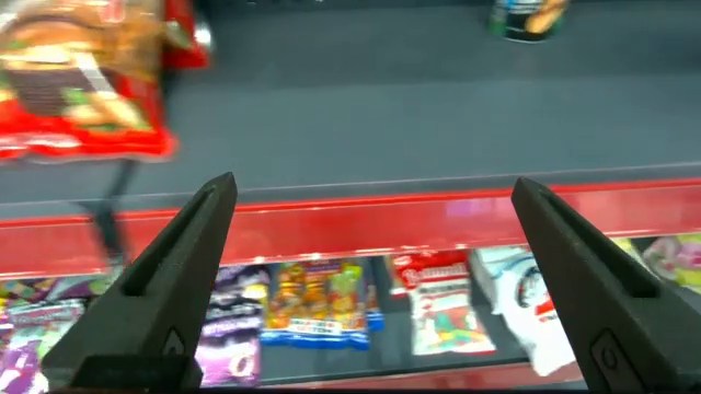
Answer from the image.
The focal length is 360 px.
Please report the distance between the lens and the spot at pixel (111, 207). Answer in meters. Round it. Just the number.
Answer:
0.21
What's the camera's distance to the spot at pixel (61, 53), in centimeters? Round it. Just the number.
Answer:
22
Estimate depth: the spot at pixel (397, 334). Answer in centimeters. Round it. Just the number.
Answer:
54
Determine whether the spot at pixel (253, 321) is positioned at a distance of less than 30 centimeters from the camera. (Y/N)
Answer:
N
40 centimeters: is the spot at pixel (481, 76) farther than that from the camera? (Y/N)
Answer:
N
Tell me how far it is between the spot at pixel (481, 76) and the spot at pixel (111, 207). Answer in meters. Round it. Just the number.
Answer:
0.29
